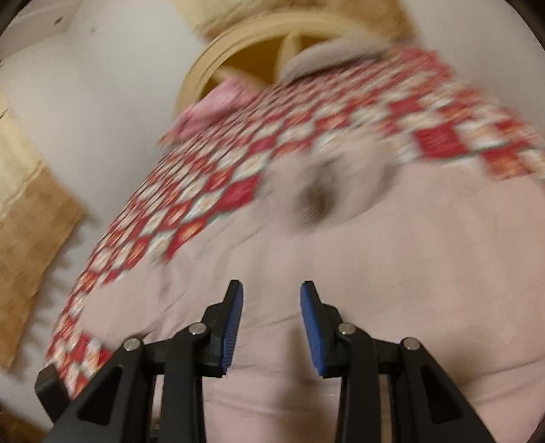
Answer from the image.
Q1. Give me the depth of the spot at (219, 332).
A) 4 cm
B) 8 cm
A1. B)

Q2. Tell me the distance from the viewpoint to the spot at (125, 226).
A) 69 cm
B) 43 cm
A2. A)

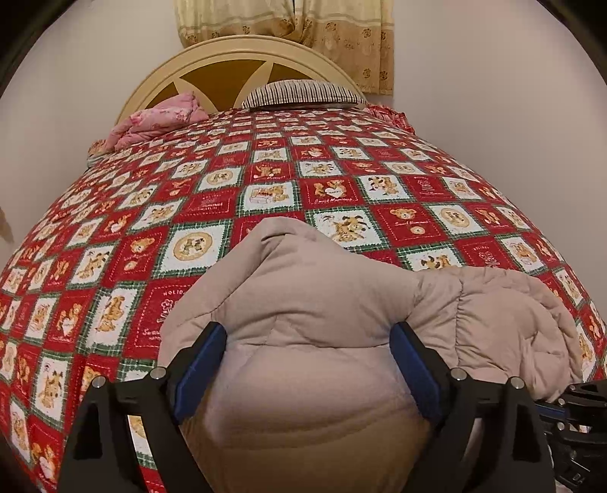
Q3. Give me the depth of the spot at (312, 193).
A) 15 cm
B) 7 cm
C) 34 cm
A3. C)

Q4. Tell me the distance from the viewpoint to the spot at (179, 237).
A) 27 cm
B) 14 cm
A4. A)

